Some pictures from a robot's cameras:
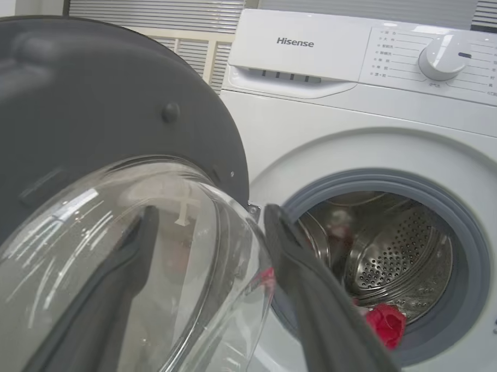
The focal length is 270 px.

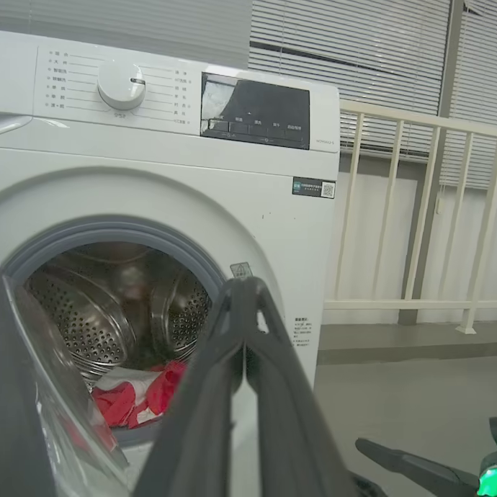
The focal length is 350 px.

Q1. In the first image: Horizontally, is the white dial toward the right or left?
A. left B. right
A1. B

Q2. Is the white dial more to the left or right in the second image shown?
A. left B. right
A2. A

